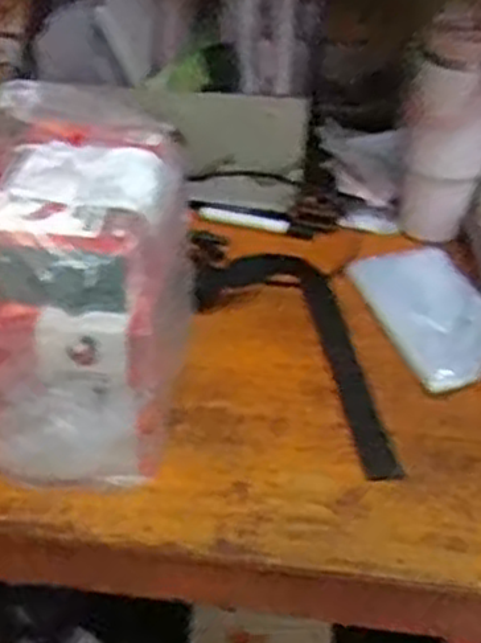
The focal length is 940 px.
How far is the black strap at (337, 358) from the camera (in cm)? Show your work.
Opposite edges: (198, 265), (403, 473)
Physical size ≈ 27.2 cm
Apparent size = √((403 − 198)² + (473 − 265)²) = 292 px
Depth = focal length × physical size ÷ apparent size = 940 × 27.2 ÷ 292 = 87.6 cm
